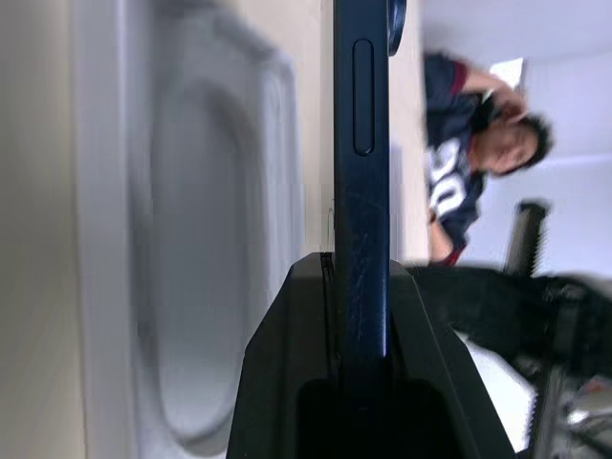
Going by depth from the camera, is the surface at x=562, y=396 the nearer one relative to the surface at x=151, y=390? Return a boolean. False
How far is the phone seen at x=362, y=143 away from the surface at x=193, y=108? In centimeters, please. 10.4
How much further from the lens than the phone seen at x=362, y=143 is the surface at x=133, y=303? In centimeters, please. 5.3
Guess how far the surface at x=193, y=108 is from the lens. In centimeters, please. 14.5
What distance separates the surface at x=343, y=273 from the camera? In centimeters, please. 6.1
